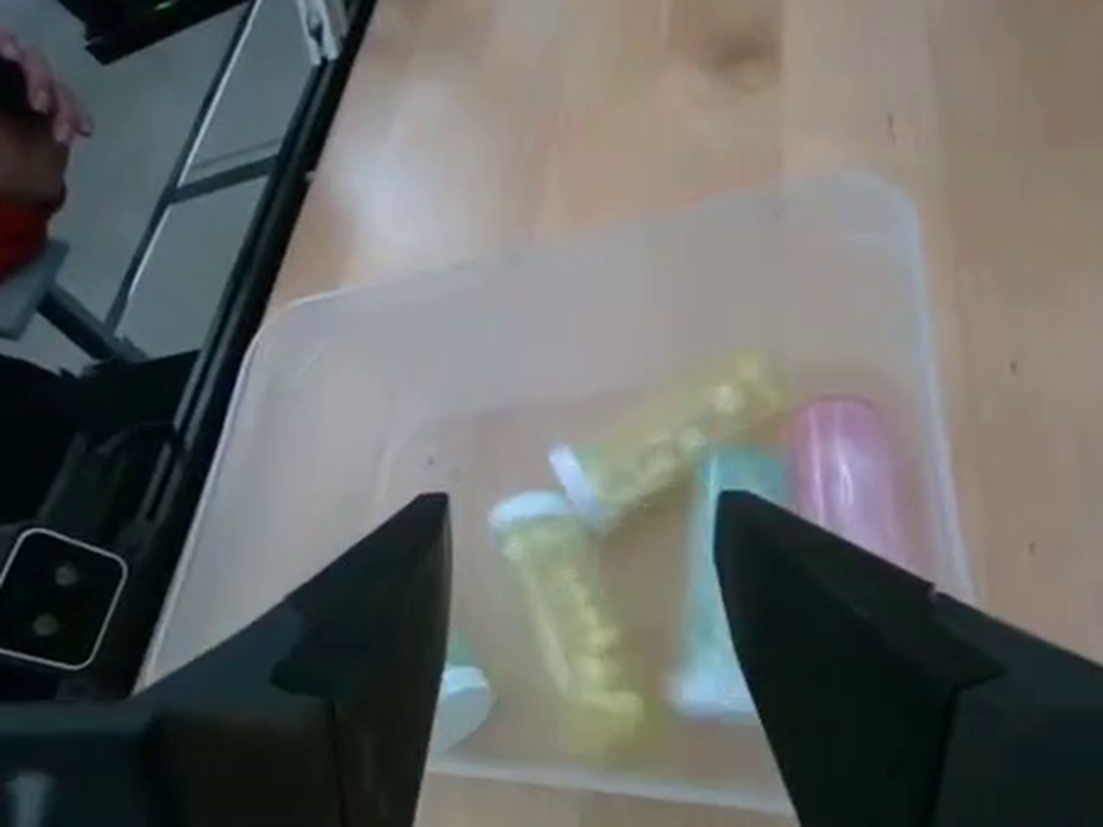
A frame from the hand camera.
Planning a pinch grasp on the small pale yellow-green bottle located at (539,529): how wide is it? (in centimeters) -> 2.1 cm
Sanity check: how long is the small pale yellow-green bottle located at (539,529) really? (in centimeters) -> 7.2 cm
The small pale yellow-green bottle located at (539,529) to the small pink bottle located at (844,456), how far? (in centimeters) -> 8.3 cm
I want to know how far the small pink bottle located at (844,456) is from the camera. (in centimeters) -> 20.3 cm
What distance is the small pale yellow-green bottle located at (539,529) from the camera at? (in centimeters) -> 22.1 cm
